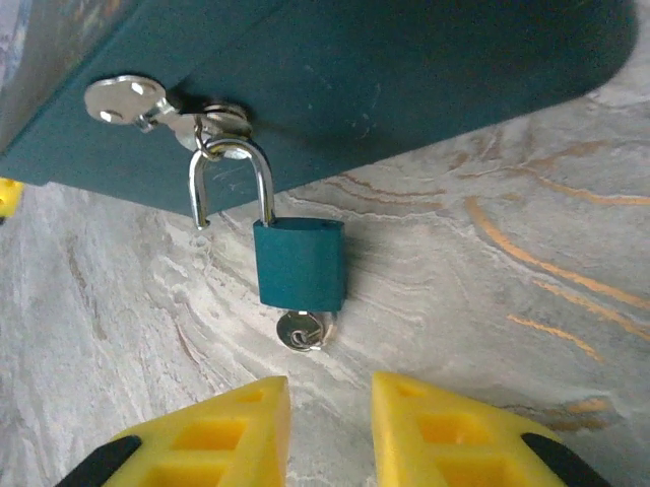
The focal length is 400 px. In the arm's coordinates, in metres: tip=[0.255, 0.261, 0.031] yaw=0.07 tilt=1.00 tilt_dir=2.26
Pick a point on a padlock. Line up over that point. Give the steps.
Padlock: at (297, 266)
Going straight down, the gripper lands at: (371, 390)
Offset right in the picture ≈ -0.007 m
Offset up in the picture ≈ 0.033 m
Picture right, in the arm's axes = (cos(yaw), sin(yaw)) = (cos(0.07), sin(0.07)) = (0.998, 0.070)
Picture up, in the arm's axes = (-sin(yaw), cos(yaw)) = (-0.070, 0.998)
Move = offset right · picture right + offset up · picture up = -0.007 · (0.998, 0.070) + 0.033 · (-0.070, 0.998) = (-0.009, 0.032) m
New position = tip + move = (0.255, 0.261) + (-0.009, 0.032) = (0.246, 0.293) m
Distance to move = √((-0.009)² + 0.032²) = 0.033 m
Already lined up (within 0.02 m)? 0.033 ≥ 0.02, so no
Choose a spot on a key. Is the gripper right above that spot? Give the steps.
Key: at (303, 331)
Going straight down, the gripper lands at: (371, 390)
Offset right in the picture ≈ -0.021 m
Offset up in the picture ≈ 0.017 m
Picture right, in the arm's axes = (cos(yaw), sin(yaw)) = (cos(0.07), sin(0.07)) = (0.998, 0.070)
Picture up, in the arm's axes = (-sin(yaw), cos(yaw)) = (-0.070, 0.998)
Move = offset right · picture right + offset up · picture up = -0.021 · (0.998, 0.070) + 0.017 · (-0.070, 0.998) = (-0.022, 0.015) m
New position = tip + move = (0.255, 0.261) + (-0.022, 0.015) = (0.233, 0.276) m
Distance to move = √((-0.022)² + 0.015²) = 0.027 m
Lined up (within 0.02 m)? 0.027 ≥ 0.02, so no
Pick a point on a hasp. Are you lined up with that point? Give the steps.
Hasp: at (207, 120)
Going straight down, the gripper lands at: (371, 390)
Offset right in the picture ≈ -0.005 m
Offset up in the picture ≈ 0.060 m
Picture right, in the arm's axes = (cos(yaw), sin(yaw)) = (cos(0.07), sin(0.07)) = (0.998, 0.070)
Picture up, in the arm's axes = (-sin(yaw), cos(yaw)) = (-0.070, 0.998)
Move = offset right · picture right + offset up · picture up = -0.005 · (0.998, 0.070) + 0.060 · (-0.070, 0.998) = (-0.009, 0.060) m
New position = tip + move = (0.255, 0.261) + (-0.009, 0.060) = (0.246, 0.321) m
Distance to move = √((-0.009)² + 0.060²) = 0.061 m
Lined up (within 0.02 m)? 0.061 ≥ 0.02, so no
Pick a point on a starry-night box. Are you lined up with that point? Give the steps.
Starry-night box: at (405, 71)
Going straight down, the gripper lands at: (371, 390)
Offset right in the picture ≈ 0.035 m
Offset up in the picture ≈ 0.063 m
Picture right, in the arm's axes = (cos(yaw), sin(yaw)) = (cos(0.07), sin(0.07)) = (0.998, 0.070)
Picture up, in the arm's axes = (-sin(yaw), cos(yaw)) = (-0.070, 0.998)
Move = offset right · picture right + offset up · picture up = 0.035 · (0.998, 0.070) + 0.063 · (-0.070, 0.998) = (0.031, 0.065) m
New position = tip + move = (0.255, 0.261) + (0.031, 0.065) = (0.286, 0.326) m
Distance to move = √(0.031² + 0.065²) = 0.072 m
Lined up (within 0.02 m)? 0.072 ≥ 0.02, so no
